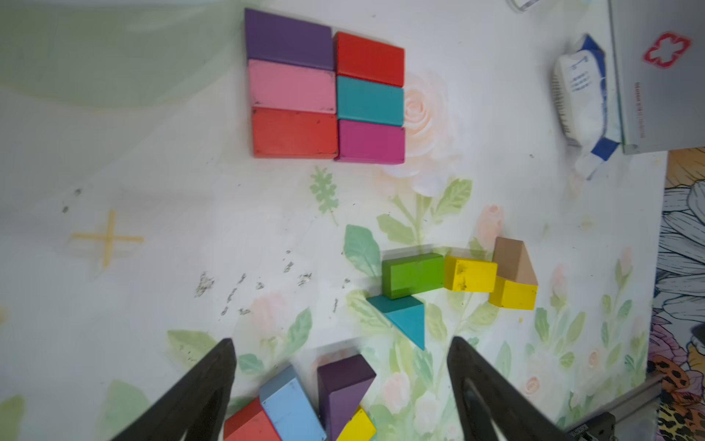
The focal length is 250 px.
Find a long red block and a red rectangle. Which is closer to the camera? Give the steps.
Long red block: pixel (290, 133), depth ~ 17.4 cm
Red rectangle: pixel (368, 60), depth ~ 19.5 cm
Comparison: 17.4 < 19.5
Answer: long red block
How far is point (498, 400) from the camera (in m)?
0.067
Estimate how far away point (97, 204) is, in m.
0.146
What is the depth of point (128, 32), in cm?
14.8
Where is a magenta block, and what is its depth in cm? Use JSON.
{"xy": [370, 143], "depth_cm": 19.8}
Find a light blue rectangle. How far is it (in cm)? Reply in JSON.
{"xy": [370, 101], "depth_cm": 19.6}
